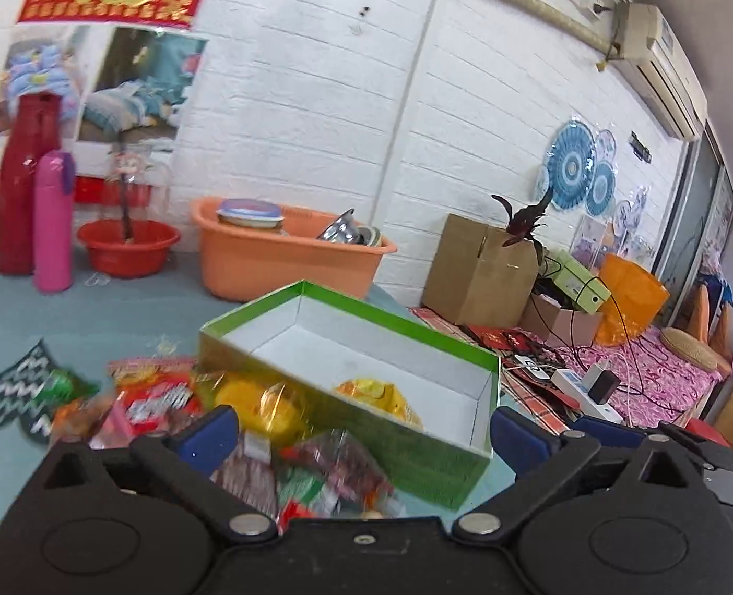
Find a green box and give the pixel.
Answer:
[349,409]

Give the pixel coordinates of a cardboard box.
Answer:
[480,269]

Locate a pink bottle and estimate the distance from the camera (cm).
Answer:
(54, 221), 40.4 cm

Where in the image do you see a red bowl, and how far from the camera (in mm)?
(128, 245), 505 mm

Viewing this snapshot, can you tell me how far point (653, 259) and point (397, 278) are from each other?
1.703 meters

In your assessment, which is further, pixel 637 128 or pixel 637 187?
pixel 637 187

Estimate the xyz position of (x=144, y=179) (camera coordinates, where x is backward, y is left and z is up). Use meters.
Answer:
(-0.572, 0.381, 0.209)

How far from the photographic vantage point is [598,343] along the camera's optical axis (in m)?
1.178

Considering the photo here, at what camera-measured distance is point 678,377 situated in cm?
112.0

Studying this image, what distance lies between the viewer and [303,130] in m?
0.736

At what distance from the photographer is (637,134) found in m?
1.249

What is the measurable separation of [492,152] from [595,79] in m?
0.587

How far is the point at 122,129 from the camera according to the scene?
547mm

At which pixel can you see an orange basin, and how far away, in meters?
(287, 255), 0.548 meters

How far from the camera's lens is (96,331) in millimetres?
394

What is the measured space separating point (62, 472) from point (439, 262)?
989 millimetres

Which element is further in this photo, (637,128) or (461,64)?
(637,128)

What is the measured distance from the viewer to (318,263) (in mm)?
575

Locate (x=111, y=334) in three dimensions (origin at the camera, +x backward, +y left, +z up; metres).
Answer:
(-0.399, 0.311, -0.041)

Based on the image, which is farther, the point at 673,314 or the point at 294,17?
the point at 673,314

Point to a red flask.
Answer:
(24, 185)

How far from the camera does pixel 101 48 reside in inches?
18.03

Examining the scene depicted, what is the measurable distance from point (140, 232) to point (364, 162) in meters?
0.490
